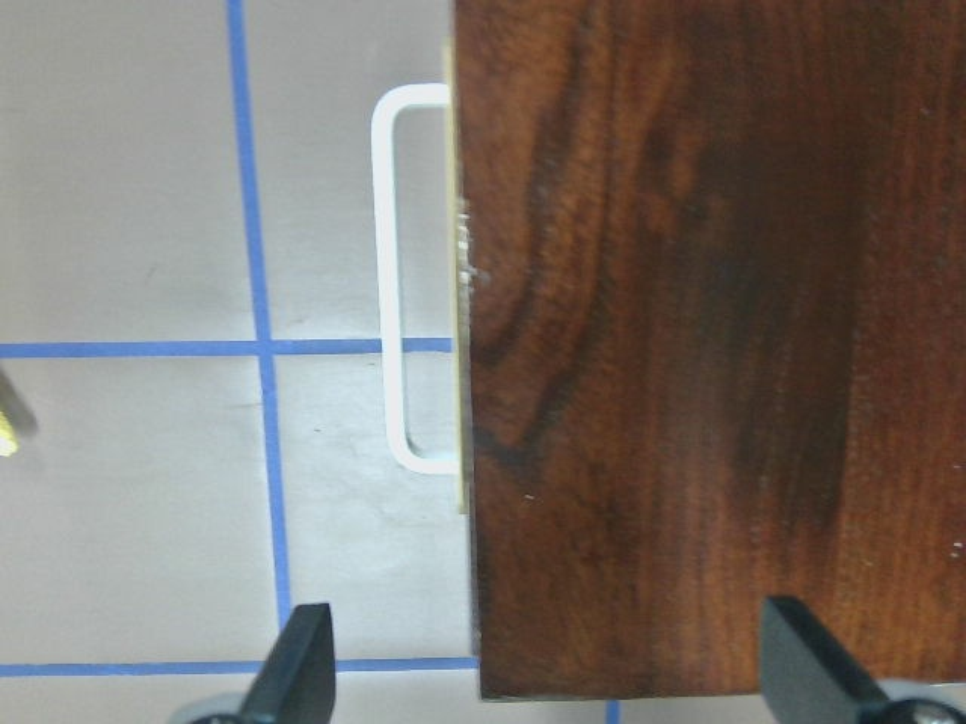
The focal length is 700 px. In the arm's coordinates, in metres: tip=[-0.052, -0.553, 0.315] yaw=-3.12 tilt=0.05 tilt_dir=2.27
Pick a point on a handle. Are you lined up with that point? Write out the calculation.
Handle: at (408, 451)
Going straight down, the gripper lands at: (513, 470)
Error right in the image ≈ -0.044 m
Error up in the image ≈ -0.004 m
Image right, in the arm's axes = (cos(yaw), sin(yaw)) = (cos(-3.12), sin(-3.12)) = (-1.000, -0.022)
Image up, in the arm's axes = (-sin(yaw), cos(yaw)) = (0.022, -1.000)
Move = error right × image right + error up × image up = -0.044 × (-1.000, -0.022) + (-0.004) × (0.022, -1.000) = (0.044, 0.005) m
Goal = tip + move = (-0.052, -0.553) + (0.044, 0.005) = (-0.008, -0.548) m
Distance to move = √(0.044² + 0.005²) = 0.044 m
Lined up (within 0.02 m)? 0.044 ≥ 0.02, so no
